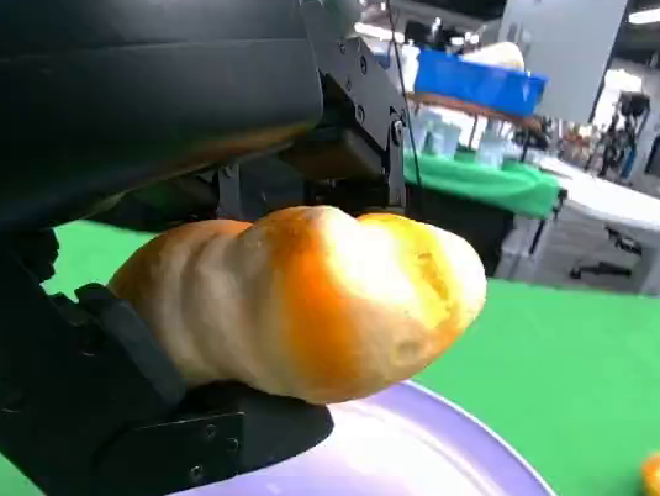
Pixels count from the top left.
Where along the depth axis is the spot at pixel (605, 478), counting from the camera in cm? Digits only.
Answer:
25.4
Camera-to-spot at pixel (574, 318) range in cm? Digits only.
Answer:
46.1
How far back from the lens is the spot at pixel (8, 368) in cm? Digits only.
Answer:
7.2
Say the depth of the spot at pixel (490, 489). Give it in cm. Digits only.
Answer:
21.3
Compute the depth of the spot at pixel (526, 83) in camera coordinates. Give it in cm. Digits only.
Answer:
85.4
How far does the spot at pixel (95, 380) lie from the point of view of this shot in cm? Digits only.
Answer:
7.8
